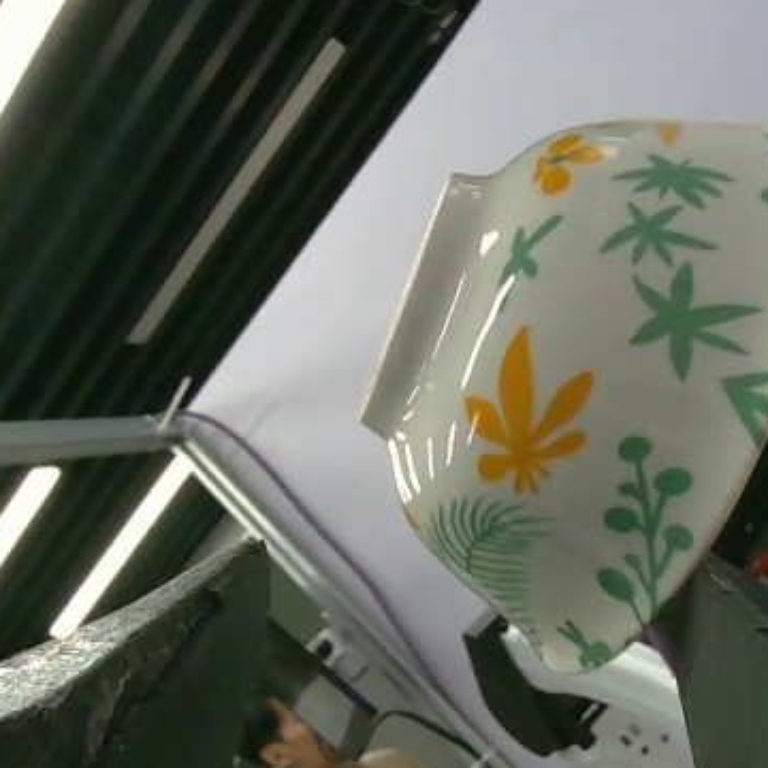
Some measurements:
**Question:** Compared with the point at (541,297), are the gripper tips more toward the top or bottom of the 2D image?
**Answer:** bottom

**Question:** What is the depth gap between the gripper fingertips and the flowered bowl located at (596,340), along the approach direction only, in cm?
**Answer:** 2.0 centimetres

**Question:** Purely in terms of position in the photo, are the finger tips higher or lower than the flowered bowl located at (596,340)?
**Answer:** lower

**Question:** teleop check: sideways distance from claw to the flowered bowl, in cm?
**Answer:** 2.1 centimetres right

